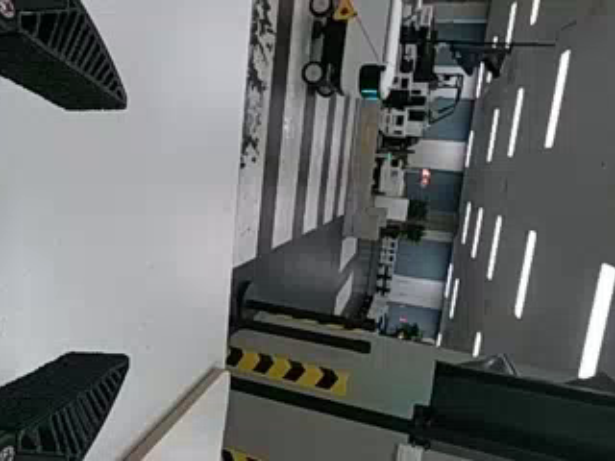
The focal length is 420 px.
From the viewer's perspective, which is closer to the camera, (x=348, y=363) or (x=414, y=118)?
(x=348, y=363)

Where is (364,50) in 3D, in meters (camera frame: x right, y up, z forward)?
(0.440, 1.412, 3.291)

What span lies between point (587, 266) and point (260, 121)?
3.465 meters

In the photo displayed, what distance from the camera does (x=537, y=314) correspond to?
5.320m

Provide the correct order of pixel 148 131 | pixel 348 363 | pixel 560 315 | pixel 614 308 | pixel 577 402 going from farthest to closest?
1. pixel 560 315
2. pixel 614 308
3. pixel 348 363
4. pixel 577 402
5. pixel 148 131

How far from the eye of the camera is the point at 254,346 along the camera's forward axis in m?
2.530

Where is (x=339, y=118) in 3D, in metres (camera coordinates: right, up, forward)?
(0.378, 1.369, 5.102)

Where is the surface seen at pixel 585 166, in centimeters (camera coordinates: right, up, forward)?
(290.3, 67.7, 451.7)

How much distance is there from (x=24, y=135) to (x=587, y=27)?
6.395m

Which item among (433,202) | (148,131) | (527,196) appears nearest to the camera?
(148,131)

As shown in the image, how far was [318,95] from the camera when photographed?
3.979 m

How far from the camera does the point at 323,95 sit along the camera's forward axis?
3851mm

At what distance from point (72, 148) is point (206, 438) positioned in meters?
0.477

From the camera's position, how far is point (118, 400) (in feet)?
1.344

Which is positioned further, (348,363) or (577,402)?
(348,363)

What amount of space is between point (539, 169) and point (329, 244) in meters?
3.238

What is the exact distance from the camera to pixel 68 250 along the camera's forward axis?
1.056ft

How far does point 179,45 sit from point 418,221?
12.021m

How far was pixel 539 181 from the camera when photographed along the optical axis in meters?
6.092

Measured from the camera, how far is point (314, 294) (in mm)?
5130

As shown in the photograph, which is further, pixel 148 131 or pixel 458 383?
pixel 458 383

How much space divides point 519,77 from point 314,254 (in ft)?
19.857

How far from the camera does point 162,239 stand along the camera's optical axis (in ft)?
1.480
